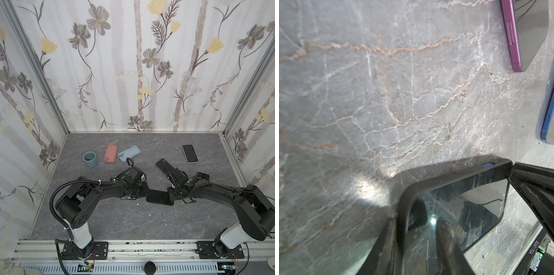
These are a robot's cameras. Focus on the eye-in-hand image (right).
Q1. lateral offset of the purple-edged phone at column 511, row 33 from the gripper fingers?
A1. right: 8.6 cm

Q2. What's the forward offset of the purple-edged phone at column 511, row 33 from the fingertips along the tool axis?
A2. 9.4 cm

